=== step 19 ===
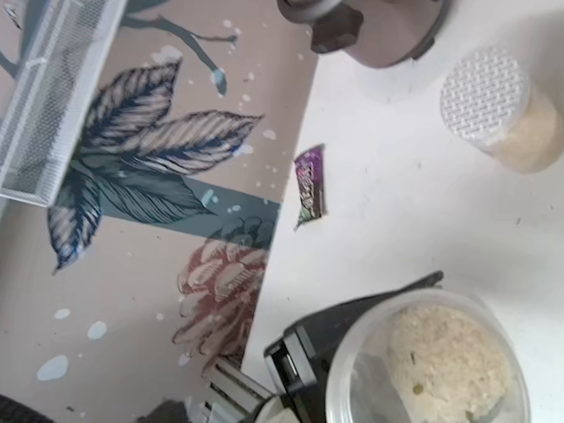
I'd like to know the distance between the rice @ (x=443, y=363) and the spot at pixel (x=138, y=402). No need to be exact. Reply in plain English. The spot at pixel (x=138, y=402) lies at a distance from the rice @ (x=443, y=363) of about 66 cm.
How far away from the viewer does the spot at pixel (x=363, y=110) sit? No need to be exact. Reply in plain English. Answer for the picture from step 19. The spot at pixel (x=363, y=110) lies at roughly 64 cm from the camera.
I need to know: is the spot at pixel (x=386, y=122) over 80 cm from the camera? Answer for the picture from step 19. No.
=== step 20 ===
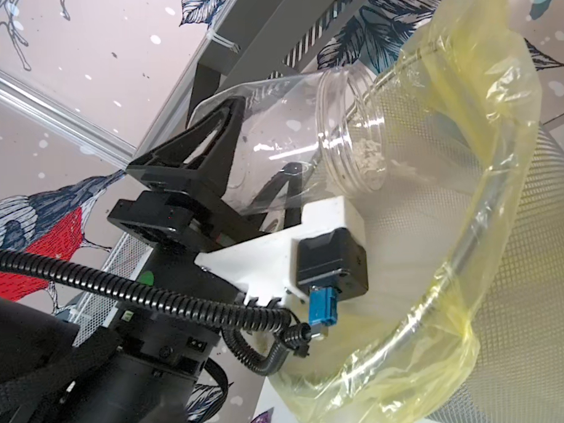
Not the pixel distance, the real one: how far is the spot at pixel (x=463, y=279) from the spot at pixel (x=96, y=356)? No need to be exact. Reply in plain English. The distance separating the spot at pixel (x=463, y=279) and the spot at pixel (x=96, y=356) is roughly 19 cm.
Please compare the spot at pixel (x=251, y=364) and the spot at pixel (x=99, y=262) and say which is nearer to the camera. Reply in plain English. Comparing the spot at pixel (x=251, y=364) with the spot at pixel (x=99, y=262), the nearer to the camera is the spot at pixel (x=251, y=364).
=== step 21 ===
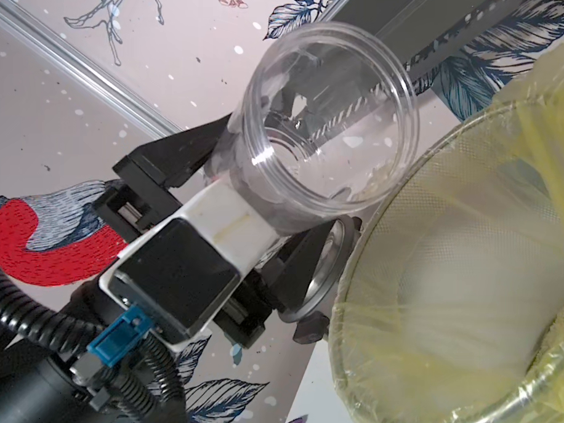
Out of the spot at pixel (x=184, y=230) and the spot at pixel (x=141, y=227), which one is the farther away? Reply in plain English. Of the spot at pixel (x=184, y=230) and the spot at pixel (x=141, y=227), the one farther from the camera is the spot at pixel (x=141, y=227).
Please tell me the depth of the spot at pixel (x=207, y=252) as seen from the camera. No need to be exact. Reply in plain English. The range from the camera to the spot at pixel (x=207, y=252) is 15 cm.
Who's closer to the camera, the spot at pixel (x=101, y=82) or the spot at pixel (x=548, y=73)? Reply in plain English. For the spot at pixel (x=101, y=82) versus the spot at pixel (x=548, y=73), closer to the camera is the spot at pixel (x=548, y=73).
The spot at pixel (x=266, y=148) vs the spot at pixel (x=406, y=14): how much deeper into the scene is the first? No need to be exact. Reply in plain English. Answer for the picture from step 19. Taking the spot at pixel (x=406, y=14) as the reference, the spot at pixel (x=266, y=148) is farther away by 32 cm.
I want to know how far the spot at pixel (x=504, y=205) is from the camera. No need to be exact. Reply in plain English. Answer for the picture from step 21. Relative to the camera, the spot at pixel (x=504, y=205) sits at a depth of 38 cm.
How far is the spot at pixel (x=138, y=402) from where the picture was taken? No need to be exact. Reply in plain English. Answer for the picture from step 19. Measured from the camera, the spot at pixel (x=138, y=402) is 75 cm away.
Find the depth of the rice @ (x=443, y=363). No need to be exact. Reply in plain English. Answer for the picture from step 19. The rice @ (x=443, y=363) appears at a camera distance of 19 cm.
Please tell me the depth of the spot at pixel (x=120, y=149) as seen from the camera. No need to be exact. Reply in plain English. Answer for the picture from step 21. The picture puts the spot at pixel (x=120, y=149) at a depth of 97 cm.
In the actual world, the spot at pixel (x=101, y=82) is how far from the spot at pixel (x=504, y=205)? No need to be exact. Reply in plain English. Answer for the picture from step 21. The direct distance between the spot at pixel (x=101, y=82) and the spot at pixel (x=504, y=205) works out to 85 cm.
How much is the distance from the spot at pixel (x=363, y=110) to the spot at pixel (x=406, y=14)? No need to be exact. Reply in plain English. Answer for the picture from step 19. The 3D distance between the spot at pixel (x=363, y=110) and the spot at pixel (x=406, y=14) comes to 17 cm.
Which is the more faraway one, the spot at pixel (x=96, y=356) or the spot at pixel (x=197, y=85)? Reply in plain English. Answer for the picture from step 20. Of the spot at pixel (x=96, y=356) and the spot at pixel (x=197, y=85), the camera is farther from the spot at pixel (x=197, y=85).
